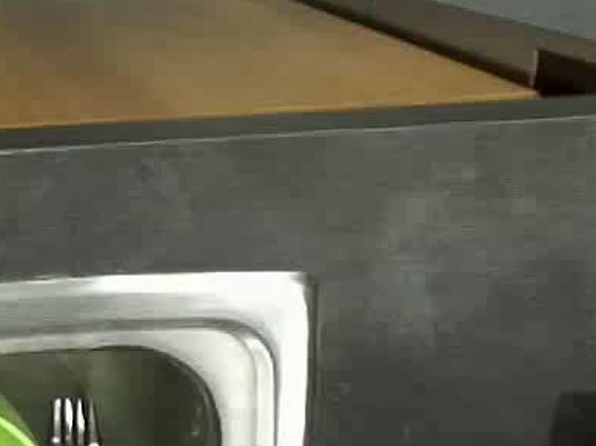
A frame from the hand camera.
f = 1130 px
| nearest pick (the point at <93, 11>, the point at <322, 262>) | the point at <322, 262> |
| the point at <93, 11> ↔ the point at <565, 265> distance | 590 millimeters |
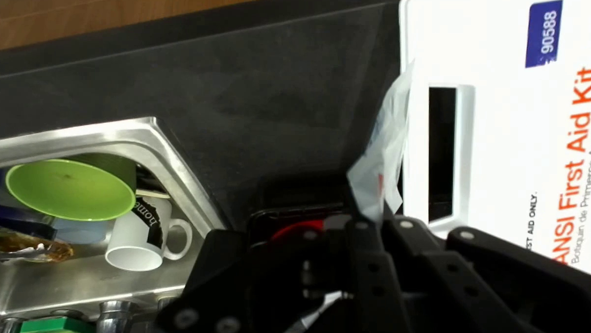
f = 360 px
| nearest pick (the point at <151, 153>, the point at <456, 148>) | the point at <456, 148> |
| the point at <151, 153> ↔ the point at <530, 224> distance | 319 millimeters |
